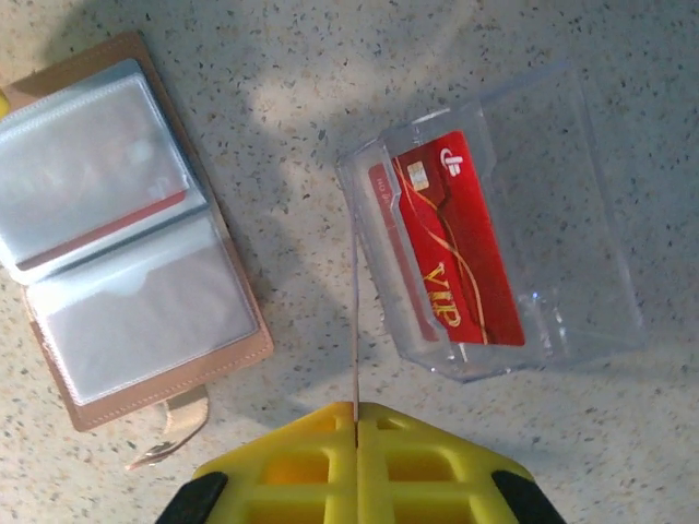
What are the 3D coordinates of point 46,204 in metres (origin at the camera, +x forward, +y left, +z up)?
(0.187, 0.135, 0.027)

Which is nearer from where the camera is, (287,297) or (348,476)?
(348,476)

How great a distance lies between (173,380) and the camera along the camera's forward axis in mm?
200

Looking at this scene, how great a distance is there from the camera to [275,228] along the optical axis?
8.10 inches

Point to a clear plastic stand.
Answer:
[568, 251]

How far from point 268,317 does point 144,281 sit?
0.194 ft

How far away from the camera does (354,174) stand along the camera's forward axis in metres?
0.200

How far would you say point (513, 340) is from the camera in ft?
0.535

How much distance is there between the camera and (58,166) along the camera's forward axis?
0.185 metres

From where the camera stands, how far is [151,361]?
0.201 m

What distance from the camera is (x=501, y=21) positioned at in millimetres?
194

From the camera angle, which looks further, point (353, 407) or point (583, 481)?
point (583, 481)

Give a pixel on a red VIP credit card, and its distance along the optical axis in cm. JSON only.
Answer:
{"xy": [459, 251], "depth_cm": 16.8}

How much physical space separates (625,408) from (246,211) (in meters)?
0.218

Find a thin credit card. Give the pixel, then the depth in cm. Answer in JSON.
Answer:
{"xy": [355, 317], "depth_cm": 21.2}

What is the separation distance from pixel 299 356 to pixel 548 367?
0.416 feet

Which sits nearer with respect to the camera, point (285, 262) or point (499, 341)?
point (499, 341)

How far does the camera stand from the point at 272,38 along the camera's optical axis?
0.635ft

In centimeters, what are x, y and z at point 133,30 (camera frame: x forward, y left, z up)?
(19.2, 9.9, 10.8)

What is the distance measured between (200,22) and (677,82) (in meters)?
0.223
